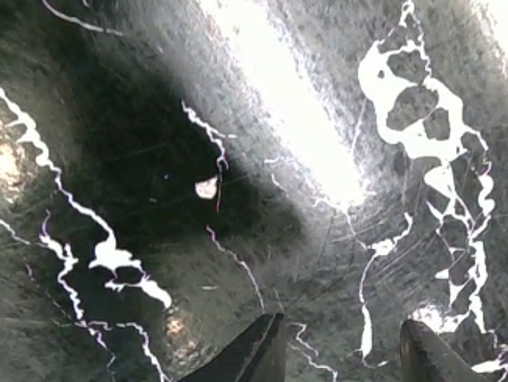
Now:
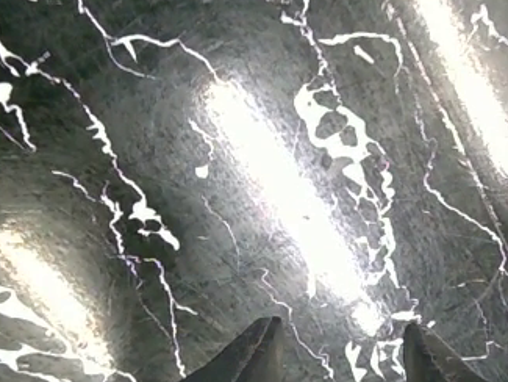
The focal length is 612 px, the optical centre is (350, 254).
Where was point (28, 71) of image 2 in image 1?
out of view
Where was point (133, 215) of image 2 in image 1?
[96, 261]
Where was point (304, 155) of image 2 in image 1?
[367, 157]
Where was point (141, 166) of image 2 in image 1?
[104, 185]
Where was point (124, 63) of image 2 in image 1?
[62, 6]
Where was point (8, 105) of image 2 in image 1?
out of view
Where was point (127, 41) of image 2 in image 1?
out of view
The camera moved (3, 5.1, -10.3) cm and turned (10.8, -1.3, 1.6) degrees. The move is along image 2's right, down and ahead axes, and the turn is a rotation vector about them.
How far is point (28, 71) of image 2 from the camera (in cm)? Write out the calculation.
Same point in image 1: out of view, so can't triangulate
Depth ≈ 23.6 cm
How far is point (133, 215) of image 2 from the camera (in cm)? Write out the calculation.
Same point in image 1: (96, 261)
Lens distortion: small
Corrected for the turn = (96, 261) rotated by (-10.8, 1.3, -1.6) degrees = (109, 384)
Shift in y = 384 − 215 = 169 px
Pixels from centre = 384 − 254 = 130 px
Depth = (focal length × move down − pixels from centre × move ahead) / shift = (612 × 5.1 − 130 × (-10.3)) / 169 = (3121.2 − (-1339)) / 169 = 4460.2 / 169 = 26.4 cm
